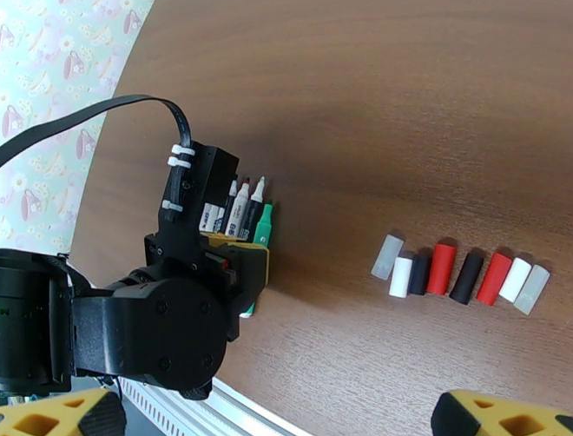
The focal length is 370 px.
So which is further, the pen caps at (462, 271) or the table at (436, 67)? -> table
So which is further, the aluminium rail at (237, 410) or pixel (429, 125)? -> aluminium rail at (237, 410)
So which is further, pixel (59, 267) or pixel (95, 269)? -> pixel (95, 269)
